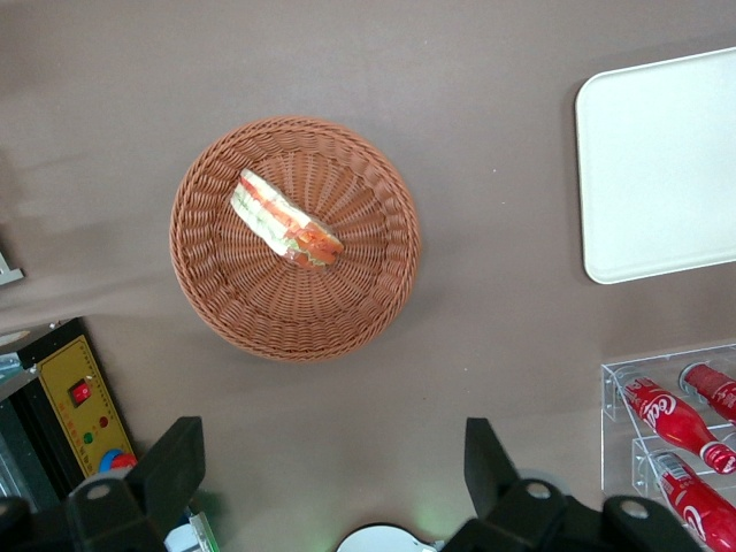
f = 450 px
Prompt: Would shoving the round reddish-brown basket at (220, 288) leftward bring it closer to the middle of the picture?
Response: No

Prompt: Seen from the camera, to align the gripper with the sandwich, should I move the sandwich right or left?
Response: Right

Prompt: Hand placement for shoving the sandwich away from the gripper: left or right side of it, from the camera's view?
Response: Right

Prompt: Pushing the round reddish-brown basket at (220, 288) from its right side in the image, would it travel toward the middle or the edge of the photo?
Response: The edge

